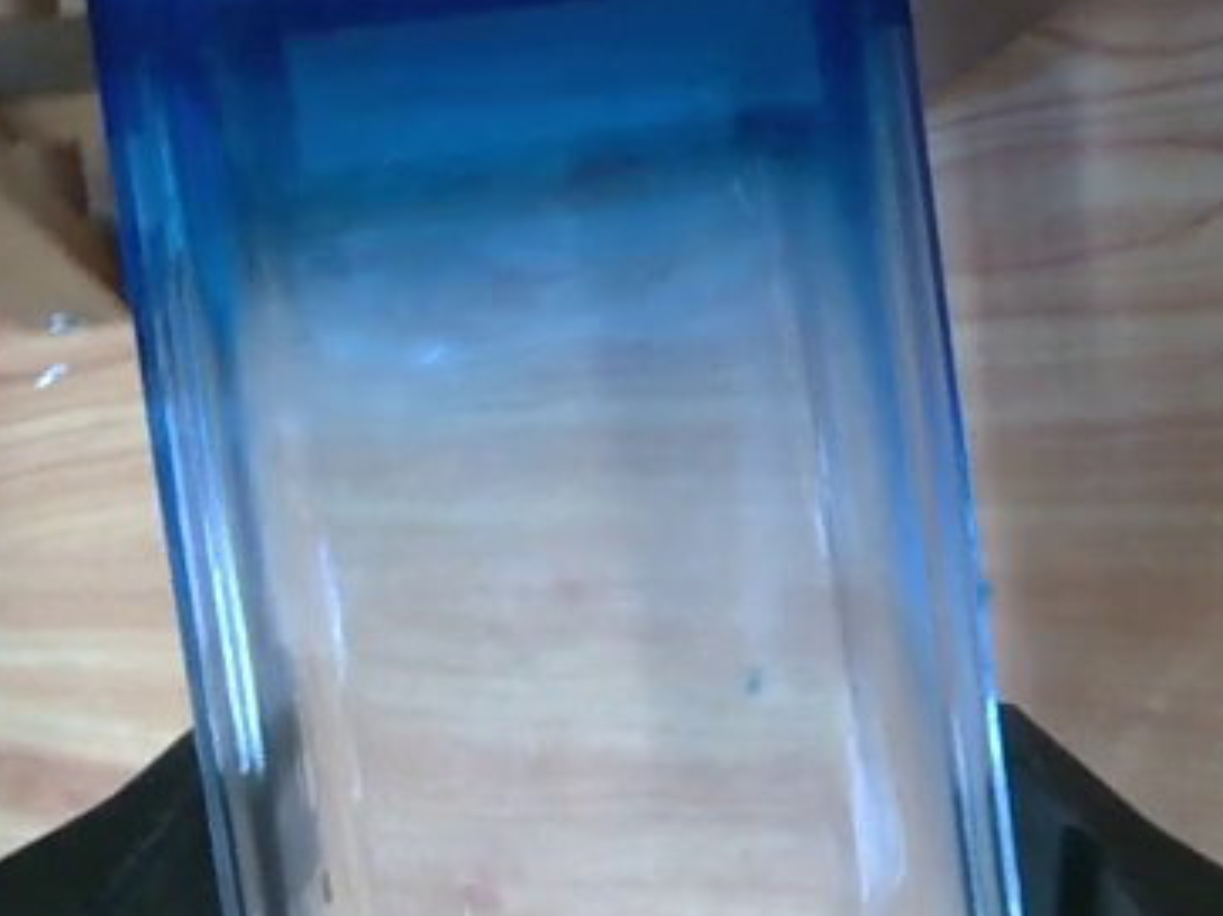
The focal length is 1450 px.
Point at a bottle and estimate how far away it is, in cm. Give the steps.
Location: (500, 28)
Edge pixels: (182, 594), (967, 494)
Size in the image = √((967 − 182)² + (594 − 494)²) = 791 px
Actual size ≈ 5.4 cm
Depth = focal length × actual size ÷ size in the image = 1450 × 5.4 ÷ 791 = 9.9 cm
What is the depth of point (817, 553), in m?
0.10
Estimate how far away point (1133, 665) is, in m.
0.18
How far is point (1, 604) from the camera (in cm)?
30.8
